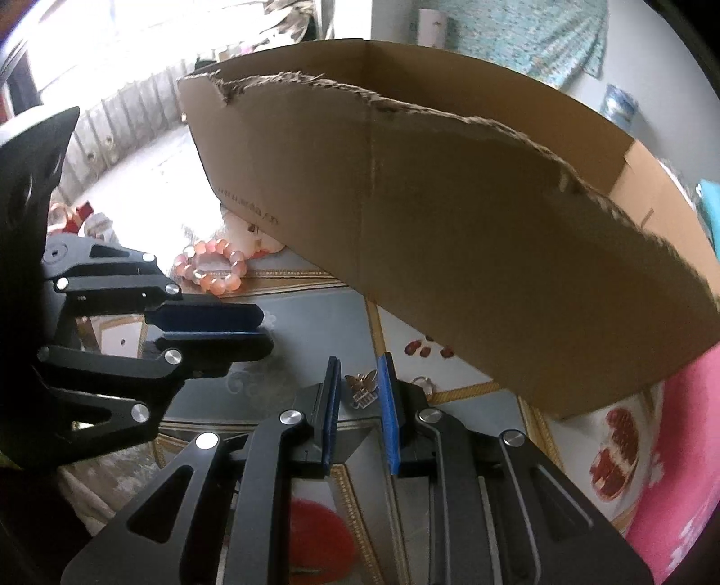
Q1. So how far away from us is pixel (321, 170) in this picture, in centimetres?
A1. 9.9 cm

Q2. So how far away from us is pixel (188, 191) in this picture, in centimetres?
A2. 21.4 cm

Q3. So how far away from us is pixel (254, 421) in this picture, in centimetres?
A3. 11.5 cm

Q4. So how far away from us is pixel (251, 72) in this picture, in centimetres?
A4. 14.5 cm

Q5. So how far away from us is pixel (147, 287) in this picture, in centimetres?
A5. 10.2 cm

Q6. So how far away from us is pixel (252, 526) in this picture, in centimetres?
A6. 3.9 cm

